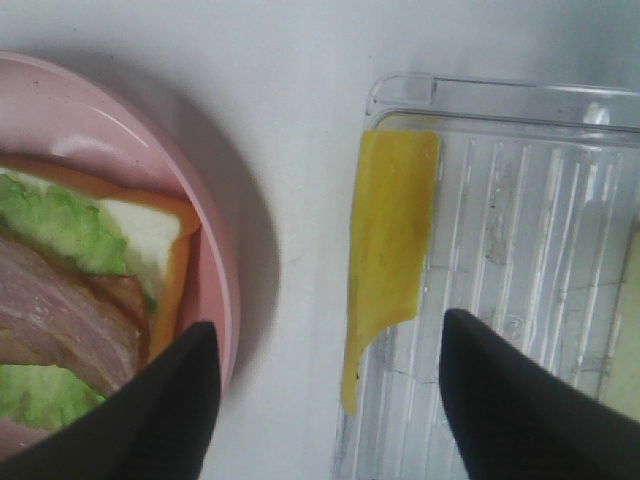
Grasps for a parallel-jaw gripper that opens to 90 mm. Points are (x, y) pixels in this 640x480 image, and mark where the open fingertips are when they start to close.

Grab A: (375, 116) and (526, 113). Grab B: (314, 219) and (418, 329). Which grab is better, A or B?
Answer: B

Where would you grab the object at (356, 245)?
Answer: [[326, 261], [422, 272]]

